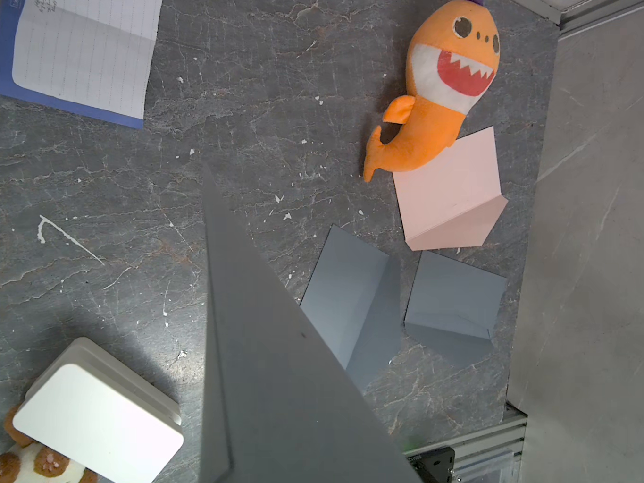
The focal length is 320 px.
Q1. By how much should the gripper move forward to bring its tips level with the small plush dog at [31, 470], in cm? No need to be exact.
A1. Roughly 11 centimetres

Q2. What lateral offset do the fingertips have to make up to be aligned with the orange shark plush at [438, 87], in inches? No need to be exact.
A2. Right 7 inches

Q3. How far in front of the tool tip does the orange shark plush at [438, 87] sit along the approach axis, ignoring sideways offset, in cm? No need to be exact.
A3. Roughly 37 centimetres

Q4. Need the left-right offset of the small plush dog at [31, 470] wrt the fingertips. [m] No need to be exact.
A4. Left 0.23 metres

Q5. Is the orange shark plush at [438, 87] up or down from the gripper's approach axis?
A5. Up

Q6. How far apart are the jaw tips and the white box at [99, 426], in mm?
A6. Roughly 284 millimetres

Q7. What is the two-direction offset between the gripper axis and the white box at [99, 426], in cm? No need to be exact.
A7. Left 17 centimetres, down 18 centimetres

